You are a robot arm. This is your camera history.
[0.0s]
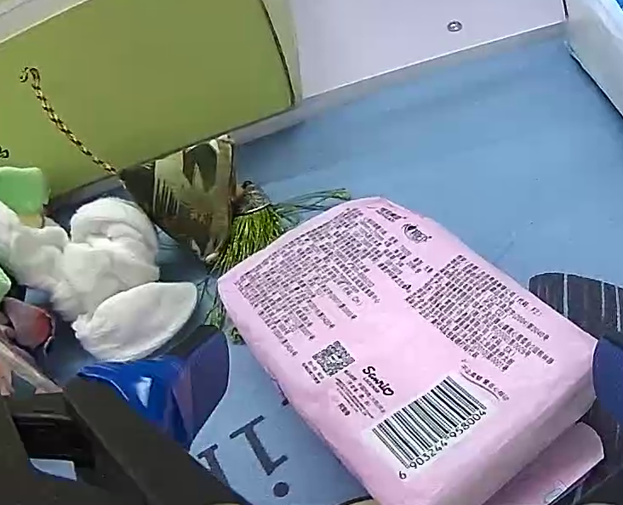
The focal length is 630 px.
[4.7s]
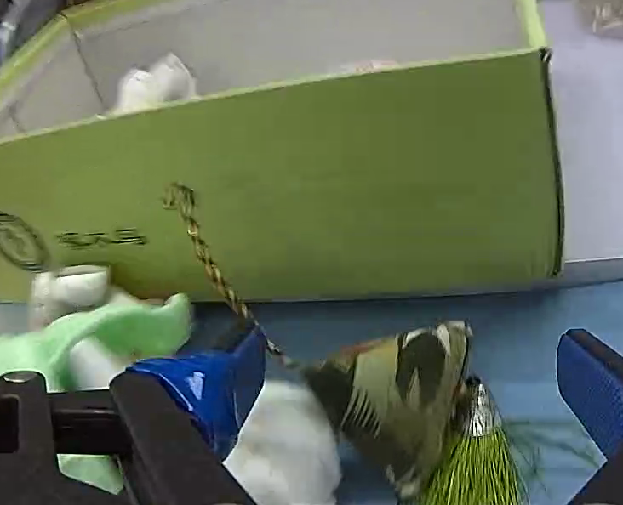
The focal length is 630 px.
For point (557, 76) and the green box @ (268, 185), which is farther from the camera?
Point (557, 76) sits farther back.
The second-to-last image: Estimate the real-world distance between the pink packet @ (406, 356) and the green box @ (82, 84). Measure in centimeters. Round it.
It comes to 21 cm.
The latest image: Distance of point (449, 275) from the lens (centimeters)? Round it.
About 22 cm from the camera.
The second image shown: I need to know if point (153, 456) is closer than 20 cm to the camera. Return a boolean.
True
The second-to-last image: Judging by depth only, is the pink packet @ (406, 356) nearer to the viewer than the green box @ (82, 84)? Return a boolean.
True
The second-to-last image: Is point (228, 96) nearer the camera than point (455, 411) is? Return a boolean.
False
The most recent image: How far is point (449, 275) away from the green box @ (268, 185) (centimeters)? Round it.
Roughly 7 cm.
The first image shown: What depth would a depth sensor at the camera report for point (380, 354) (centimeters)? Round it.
Point (380, 354) sits about 17 cm away.
